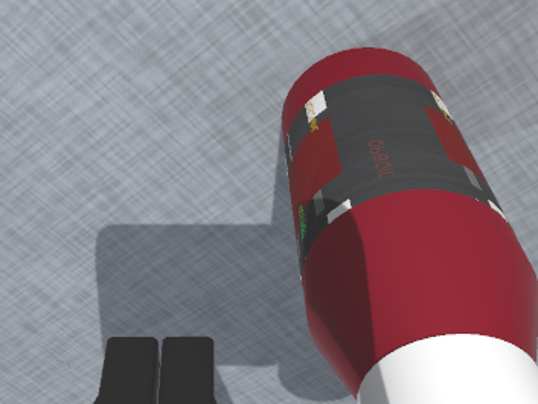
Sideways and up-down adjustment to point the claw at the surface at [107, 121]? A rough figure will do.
20 mm left, 2 mm up
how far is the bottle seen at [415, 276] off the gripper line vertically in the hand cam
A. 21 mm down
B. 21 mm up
B
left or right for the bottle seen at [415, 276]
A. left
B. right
B
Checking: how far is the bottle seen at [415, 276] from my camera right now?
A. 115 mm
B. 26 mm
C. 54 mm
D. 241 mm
A
